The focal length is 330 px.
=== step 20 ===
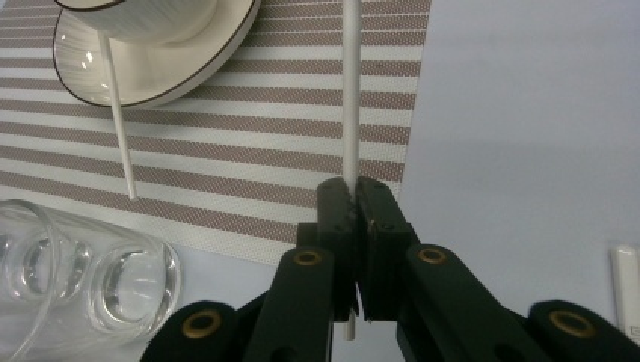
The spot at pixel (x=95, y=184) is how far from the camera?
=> 24.8 centimetres
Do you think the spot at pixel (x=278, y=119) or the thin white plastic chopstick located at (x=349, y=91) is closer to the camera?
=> The thin white plastic chopstick located at (x=349, y=91)
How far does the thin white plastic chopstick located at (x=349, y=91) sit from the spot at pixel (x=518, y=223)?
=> 12.3 centimetres
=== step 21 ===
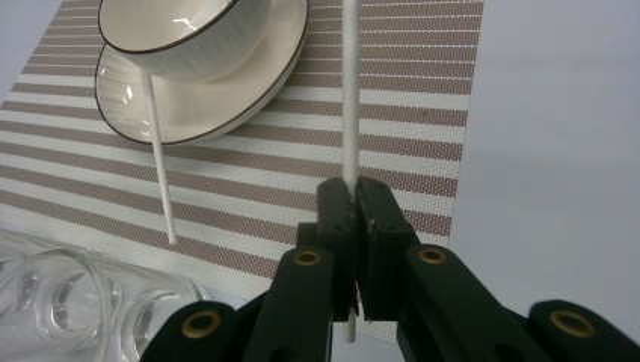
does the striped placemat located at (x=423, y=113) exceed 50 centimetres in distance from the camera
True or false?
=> False
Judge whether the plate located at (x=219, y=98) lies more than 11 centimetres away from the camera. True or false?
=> True
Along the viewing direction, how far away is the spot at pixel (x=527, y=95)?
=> 19.2 centimetres
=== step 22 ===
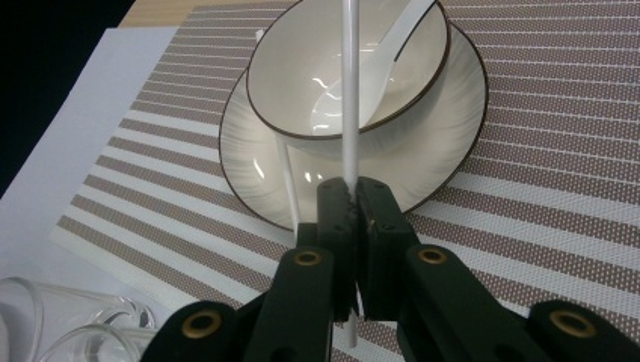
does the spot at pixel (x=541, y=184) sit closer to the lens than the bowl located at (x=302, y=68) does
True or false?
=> True
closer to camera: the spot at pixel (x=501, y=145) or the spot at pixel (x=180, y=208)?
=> The spot at pixel (x=501, y=145)
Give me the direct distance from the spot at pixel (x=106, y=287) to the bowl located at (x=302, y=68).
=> 23.4 centimetres
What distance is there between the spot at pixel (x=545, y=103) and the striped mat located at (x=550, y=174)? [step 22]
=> 4.9 centimetres
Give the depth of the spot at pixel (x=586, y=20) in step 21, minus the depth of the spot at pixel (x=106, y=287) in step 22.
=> -6.8 centimetres
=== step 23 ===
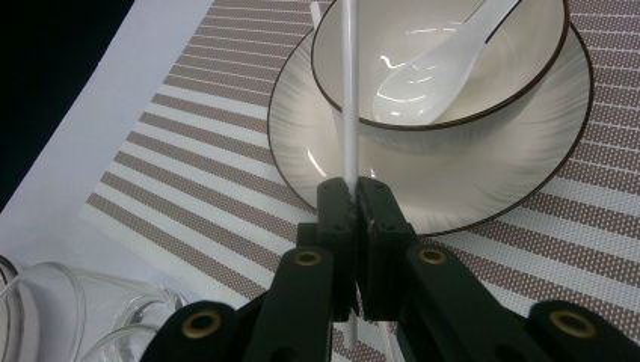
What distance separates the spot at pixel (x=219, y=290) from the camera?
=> 22.3 centimetres
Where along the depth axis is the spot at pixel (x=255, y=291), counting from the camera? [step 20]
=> 18.9 centimetres
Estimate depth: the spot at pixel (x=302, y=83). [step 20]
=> 22.2 centimetres
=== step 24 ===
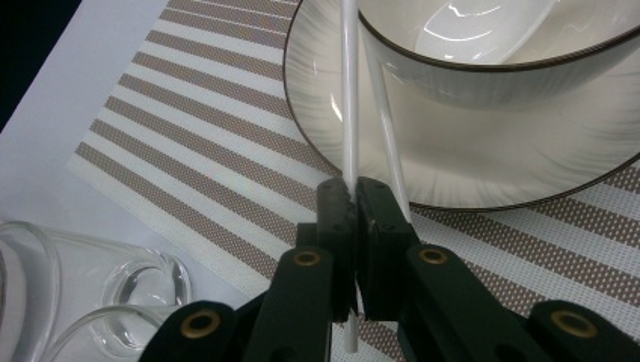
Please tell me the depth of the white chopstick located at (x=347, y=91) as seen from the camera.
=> 10.3 centimetres
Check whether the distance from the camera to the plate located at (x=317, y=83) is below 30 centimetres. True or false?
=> True
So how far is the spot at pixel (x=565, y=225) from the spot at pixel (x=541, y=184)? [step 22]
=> 2.5 centimetres
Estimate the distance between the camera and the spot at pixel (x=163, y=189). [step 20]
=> 22.9 centimetres
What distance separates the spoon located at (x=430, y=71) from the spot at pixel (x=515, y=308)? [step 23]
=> 13.2 centimetres
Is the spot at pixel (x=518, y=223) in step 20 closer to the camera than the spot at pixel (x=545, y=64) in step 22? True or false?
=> True
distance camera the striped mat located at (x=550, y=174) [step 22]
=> 18.7 centimetres
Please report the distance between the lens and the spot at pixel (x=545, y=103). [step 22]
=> 20.4 centimetres
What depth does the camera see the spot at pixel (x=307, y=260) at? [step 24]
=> 7.3 centimetres
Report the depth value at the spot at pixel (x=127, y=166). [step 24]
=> 24.7 centimetres
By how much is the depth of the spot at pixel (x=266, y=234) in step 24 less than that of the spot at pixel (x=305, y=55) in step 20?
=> 3.5 centimetres
